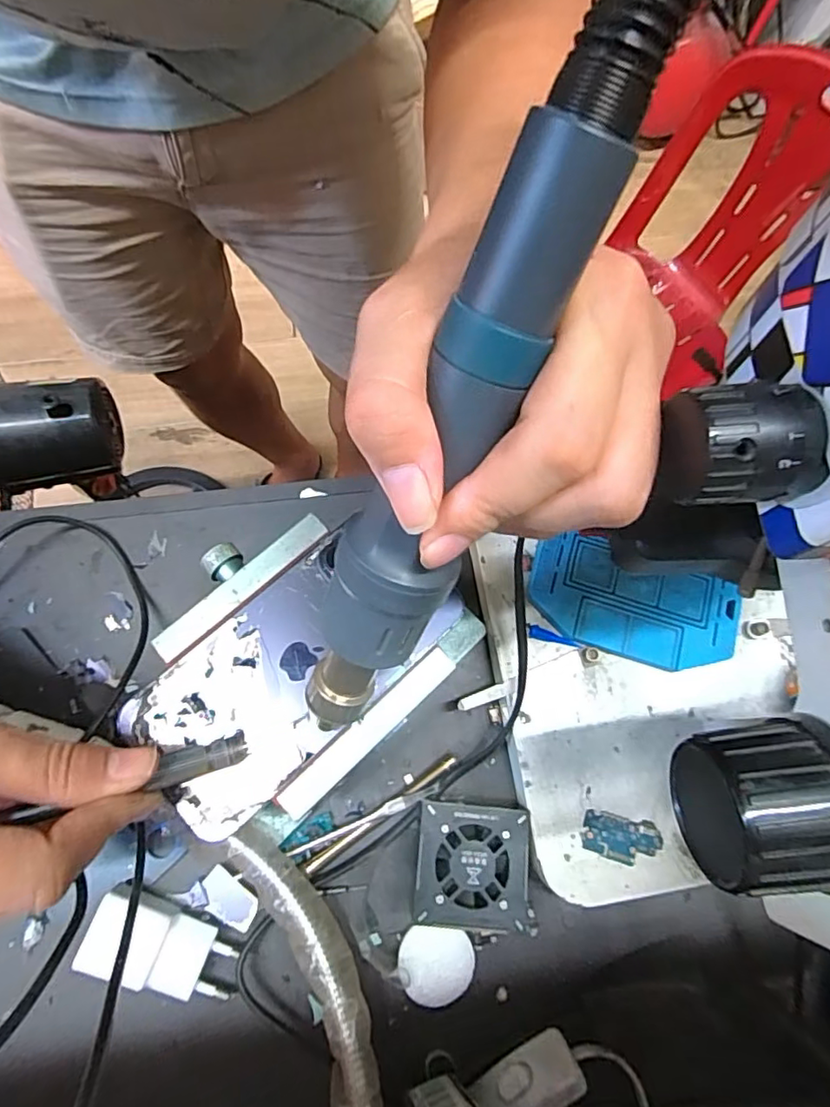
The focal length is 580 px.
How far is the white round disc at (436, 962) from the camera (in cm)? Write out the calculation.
Opposite edges: (435, 926), (435, 1009)
Physical size ≈ 4.2 cm
Size in pixels = 1009 - 926 = 83 px
Depth = focal length · physical size / size in pixels = 580 · 4.2 / 83 = 29.3 cm
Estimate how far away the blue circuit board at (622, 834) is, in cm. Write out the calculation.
Opposite edges: (580, 831), (662, 848)
Physical size ≈ 4.3 cm
Size in pixels = √((662 - 580)² + (848 - 831)²) = 84 px
Depth = focal length · physical size / size in pixels = 580 · 4.3 / 84 = 29.7 cm
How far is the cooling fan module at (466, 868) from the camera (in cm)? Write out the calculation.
Opposite edges: (474, 805), (475, 933)
Physical size ≈ 6.7 cm
Size in pixels = √((475 - 474)² + (933 - 805)²) = 128 px
Depth = focal length · physical size / size in pixels = 580 · 6.7 / 128 = 30.4 cm
